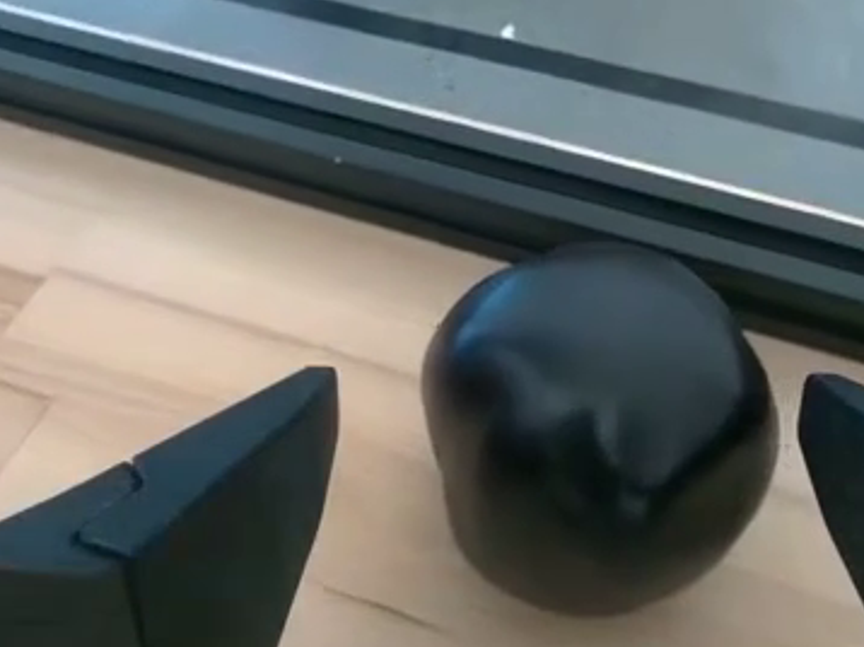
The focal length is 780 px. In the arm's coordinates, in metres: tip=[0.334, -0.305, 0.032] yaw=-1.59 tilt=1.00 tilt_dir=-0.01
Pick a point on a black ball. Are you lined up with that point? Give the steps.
Black ball: at (594, 382)
Where the gripper would land, going straight down: (586, 402)
Offset right in the picture ~ 0.001 m
Offset up in the picture ~ 0.003 m
Picture right, in the arm's axes = (cos(yaw), sin(yaw)) = (cos(-1.59), sin(-1.59)) = (-0.019, -1.000)
Picture up, in the arm's axes = (-sin(yaw), cos(yaw)) = (1.000, -0.019)
Move = offset right * picture right + offset up * picture up = 0.001 * (-0.019, -1.000) + 0.003 * (1.000, -0.019) = (0.003, -0.001) m
New position = tip + move = (0.334, -0.305) + (0.003, -0.001) = (0.337, -0.306) m
Length of the move = sqrt(0.003**2 + (-0.001)**2) = 0.003 m
Lined up (within 0.02 m)? 0.003 < 0.02, so yes
